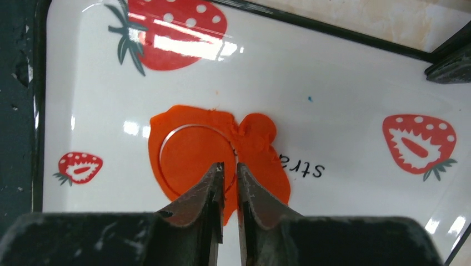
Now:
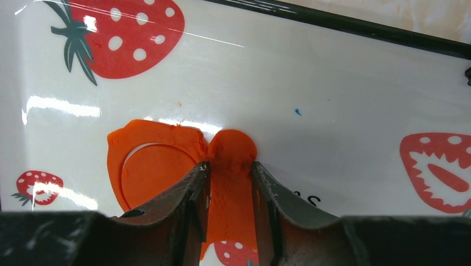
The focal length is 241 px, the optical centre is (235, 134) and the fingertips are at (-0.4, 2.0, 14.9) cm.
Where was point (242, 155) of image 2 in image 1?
[265, 134]
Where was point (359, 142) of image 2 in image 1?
[353, 122]
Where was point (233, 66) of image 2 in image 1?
[262, 63]
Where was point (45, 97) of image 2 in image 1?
[95, 86]
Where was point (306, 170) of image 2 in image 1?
[314, 145]
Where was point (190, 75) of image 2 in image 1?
[227, 69]
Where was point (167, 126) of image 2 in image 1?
[205, 110]
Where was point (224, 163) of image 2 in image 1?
[251, 141]
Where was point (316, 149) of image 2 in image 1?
[322, 128]
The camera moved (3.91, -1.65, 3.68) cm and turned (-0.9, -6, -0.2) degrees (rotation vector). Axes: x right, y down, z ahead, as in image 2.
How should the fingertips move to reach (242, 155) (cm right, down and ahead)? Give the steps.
Match in image 1: (265, 134)
Lens distortion: small
Without the rotation = (265, 134) rotated by (0.9, 6, 0.2) degrees = (291, 130)
Parallax in x = 291 - 242 = 49 px
Pixels from centre = 291 - 235 = 56 px
Depth = (focal length × move right - pixels from centre × move ahead) / parallax = (241 × 3.91 - 56 × 3.68) / 49 = (942.31 - 206.08) / 49 = 736.23 / 49 = 15.0 cm
Right of the camera = (x - centre x) × depth / focal length = (242 - 235) × 15.0 / 241 = 0.4 cm
Down from the camera = (y - centre y) × depth / focal length = (155 - 134) × 15.0 / 241 = 1.3 cm
Offset = (right, down, depth) - fingertips = (0.4, 1.3, 15.0) - (-0.4, 2.0, 14.9) = (0.8, -0.7, 0.1) cm
Between the fingers? maybe
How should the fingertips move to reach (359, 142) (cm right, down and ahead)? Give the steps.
Match in image 1: (353, 122)
Lens distortion: small
Without the rotation = (353, 122) rotated by (0.9, 6, 0.2) degrees = (386, 118)
Parallax in x = 386 - 359 = 27 px
Pixels from centre = 386 - 235 = 151 px
Depth = (focal length × move right - pixels from centre × move ahead) / parallax = (241 × 3.91 - 151 × 3.68) / 27 = (942.31 - 555.68) / 27 = 386.63 / 27 = 14.3 cm
Right of the camera = (x - centre x) × depth / focal length = (359 - 235) × 14.3 / 241 = 7.4 cm
Down from the camera = (y - centre y) × depth / focal length = (142 - 134) × 14.3 / 241 = 0.5 cm
Offset = (right, down, depth) - fingertips = (7.4, 0.5, 14.3) - (-0.4, 2.0, 14.9) = (7.8, -1.5, -0.6) cm
Between the fingers? no
